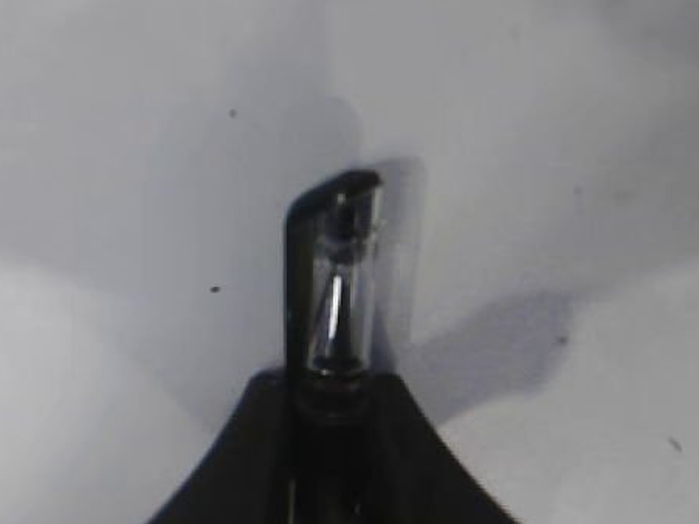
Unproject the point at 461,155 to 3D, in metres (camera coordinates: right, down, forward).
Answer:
(0.016, -0.015, 0.109)

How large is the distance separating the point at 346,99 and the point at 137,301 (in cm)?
4.4

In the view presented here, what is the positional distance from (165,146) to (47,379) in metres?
0.043

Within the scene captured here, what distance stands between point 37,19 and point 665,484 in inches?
4.75

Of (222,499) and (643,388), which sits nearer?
(222,499)

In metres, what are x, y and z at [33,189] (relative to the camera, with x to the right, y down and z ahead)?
(-0.045, -0.010, 0.108)

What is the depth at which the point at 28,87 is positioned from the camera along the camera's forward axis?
4.05 inches

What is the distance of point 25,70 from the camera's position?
0.102m

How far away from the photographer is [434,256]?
4.49 inches

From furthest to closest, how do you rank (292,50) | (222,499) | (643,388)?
(643,388)
(292,50)
(222,499)

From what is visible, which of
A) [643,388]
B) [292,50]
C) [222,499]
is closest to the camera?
[222,499]

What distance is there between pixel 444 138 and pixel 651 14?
32 mm

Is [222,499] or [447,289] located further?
[447,289]

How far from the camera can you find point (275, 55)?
0.103m

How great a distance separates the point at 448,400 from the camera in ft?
0.404

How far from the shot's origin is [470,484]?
86 millimetres

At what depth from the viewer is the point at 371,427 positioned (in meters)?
0.099

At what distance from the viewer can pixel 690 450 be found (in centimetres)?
12.8

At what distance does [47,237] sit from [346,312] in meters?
0.045

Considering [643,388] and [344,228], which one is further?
[643,388]

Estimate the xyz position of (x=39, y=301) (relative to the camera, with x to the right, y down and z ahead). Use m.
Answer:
(-0.047, 0.006, 0.114)

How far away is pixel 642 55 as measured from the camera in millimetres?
104

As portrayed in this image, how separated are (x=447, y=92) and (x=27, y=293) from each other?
0.226ft
